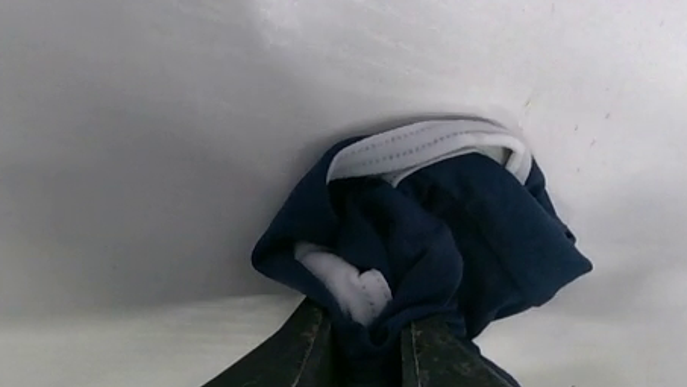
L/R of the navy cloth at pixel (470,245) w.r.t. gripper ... Right.
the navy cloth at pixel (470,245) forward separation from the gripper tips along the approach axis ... 1 centimeter.
